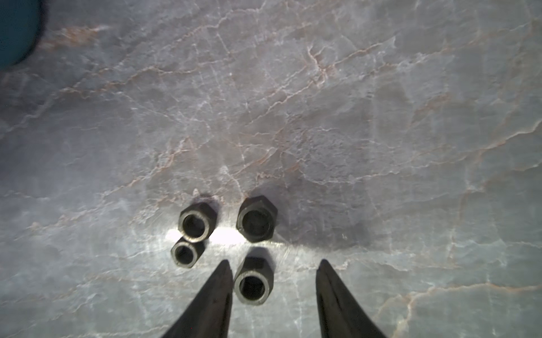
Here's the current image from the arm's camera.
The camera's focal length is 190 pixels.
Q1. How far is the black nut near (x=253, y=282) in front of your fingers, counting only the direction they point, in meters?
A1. 0.018 m

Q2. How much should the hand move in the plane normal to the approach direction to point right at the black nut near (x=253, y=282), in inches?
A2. 0.5 in to the left; 1.3 in down

